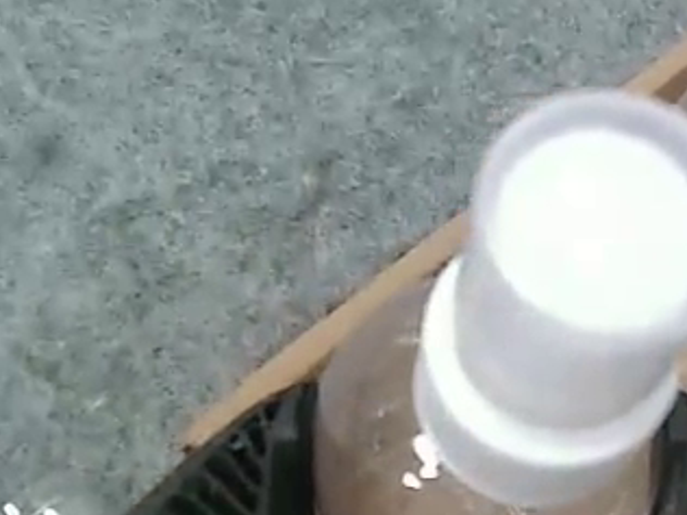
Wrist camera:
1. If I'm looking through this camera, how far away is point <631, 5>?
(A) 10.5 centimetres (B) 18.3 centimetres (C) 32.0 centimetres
C
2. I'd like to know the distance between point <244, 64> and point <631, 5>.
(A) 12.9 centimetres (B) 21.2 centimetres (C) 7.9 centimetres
A
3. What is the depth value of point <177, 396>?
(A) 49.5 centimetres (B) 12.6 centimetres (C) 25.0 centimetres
C
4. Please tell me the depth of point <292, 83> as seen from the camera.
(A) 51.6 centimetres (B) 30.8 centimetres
B
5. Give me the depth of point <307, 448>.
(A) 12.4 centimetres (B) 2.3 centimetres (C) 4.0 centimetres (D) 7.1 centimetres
A
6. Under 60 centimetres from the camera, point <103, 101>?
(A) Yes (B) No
A
